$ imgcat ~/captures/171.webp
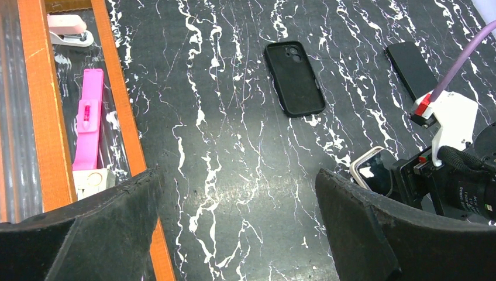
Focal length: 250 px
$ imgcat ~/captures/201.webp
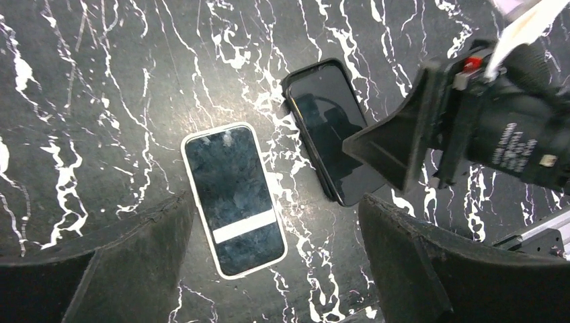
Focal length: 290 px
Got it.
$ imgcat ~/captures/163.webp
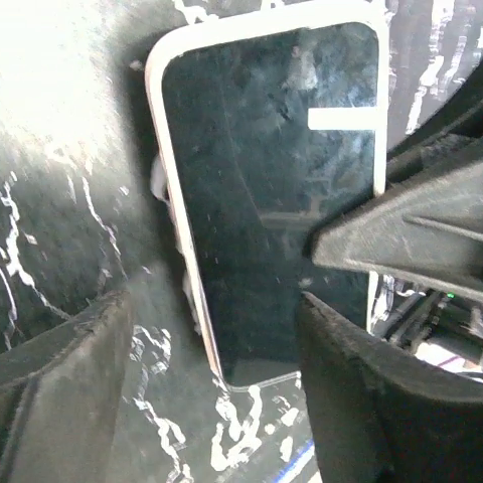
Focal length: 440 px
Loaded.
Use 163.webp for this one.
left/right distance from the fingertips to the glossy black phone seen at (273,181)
It's 2.1 cm to the right.
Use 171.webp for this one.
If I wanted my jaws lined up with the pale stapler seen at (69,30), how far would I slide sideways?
Close to 25.0 cm to the left.
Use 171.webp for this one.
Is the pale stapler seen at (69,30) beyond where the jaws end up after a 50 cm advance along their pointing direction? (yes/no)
no
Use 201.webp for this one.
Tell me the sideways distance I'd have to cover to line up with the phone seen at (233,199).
4.5 cm to the left, roughly.
